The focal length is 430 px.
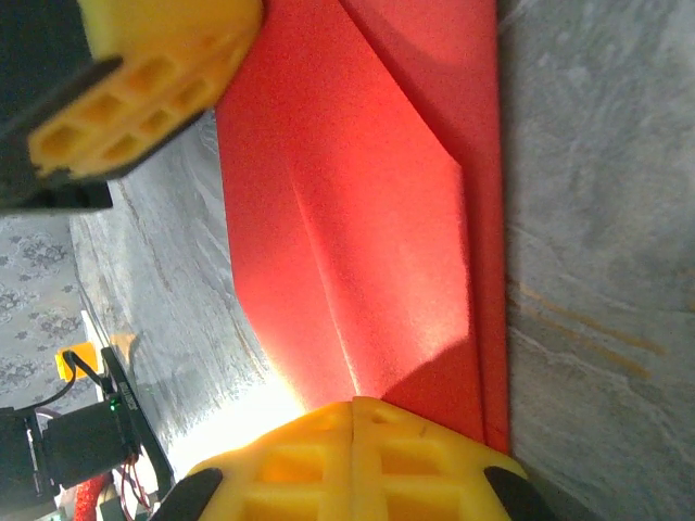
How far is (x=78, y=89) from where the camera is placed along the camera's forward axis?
0.080m

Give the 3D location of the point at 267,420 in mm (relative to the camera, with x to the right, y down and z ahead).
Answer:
(-28, 55, 146)

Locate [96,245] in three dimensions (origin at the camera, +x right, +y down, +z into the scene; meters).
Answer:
(-0.235, -0.014, 0.391)

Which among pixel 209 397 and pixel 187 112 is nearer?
pixel 187 112

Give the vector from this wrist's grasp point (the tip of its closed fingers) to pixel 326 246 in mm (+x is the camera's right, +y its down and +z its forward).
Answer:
(-6, -39, 1)

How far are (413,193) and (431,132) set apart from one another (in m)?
0.011

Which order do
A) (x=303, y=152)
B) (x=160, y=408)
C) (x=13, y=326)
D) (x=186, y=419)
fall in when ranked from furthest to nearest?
(x=13, y=326) → (x=160, y=408) → (x=186, y=419) → (x=303, y=152)

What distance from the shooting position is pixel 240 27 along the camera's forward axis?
9.3 cm

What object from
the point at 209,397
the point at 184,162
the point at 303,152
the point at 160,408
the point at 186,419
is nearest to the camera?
the point at 303,152

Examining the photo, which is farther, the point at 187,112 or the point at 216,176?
the point at 216,176

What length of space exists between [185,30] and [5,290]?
0.652 metres

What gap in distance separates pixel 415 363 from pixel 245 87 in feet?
0.263

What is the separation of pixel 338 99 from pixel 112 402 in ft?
1.349

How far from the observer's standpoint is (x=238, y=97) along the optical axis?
0.113 meters

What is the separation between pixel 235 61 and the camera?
0.106m

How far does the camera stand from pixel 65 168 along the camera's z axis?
0.102 meters

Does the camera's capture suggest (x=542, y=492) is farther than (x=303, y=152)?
No

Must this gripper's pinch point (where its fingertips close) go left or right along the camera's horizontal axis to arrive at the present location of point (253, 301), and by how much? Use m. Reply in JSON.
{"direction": "left", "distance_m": 0.031}

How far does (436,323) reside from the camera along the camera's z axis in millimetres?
73

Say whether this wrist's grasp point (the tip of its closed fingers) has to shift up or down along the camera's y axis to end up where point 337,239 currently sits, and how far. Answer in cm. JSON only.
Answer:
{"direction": "up", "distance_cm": 4.0}

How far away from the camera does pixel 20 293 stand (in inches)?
22.76

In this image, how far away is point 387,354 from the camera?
0.280 feet

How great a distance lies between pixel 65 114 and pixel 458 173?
7.8 cm

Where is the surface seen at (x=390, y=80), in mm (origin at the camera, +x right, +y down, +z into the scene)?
(7, -30, 71)

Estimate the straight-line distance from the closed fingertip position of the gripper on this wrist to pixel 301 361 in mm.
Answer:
29

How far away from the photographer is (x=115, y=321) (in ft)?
1.265

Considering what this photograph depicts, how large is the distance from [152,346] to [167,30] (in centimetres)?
23.8
